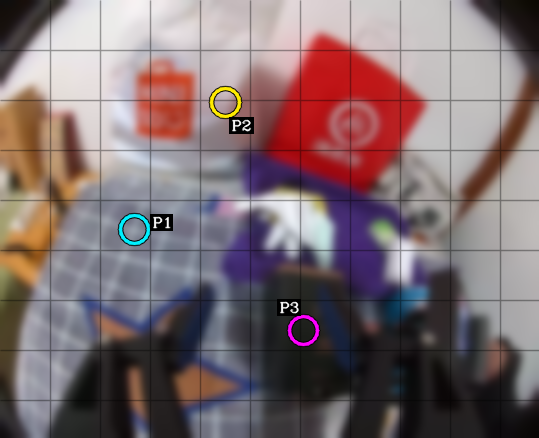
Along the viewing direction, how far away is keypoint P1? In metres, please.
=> 0.223
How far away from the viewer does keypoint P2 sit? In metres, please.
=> 0.195
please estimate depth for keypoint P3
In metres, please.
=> 0.160
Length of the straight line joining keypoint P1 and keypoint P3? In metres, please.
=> 0.223
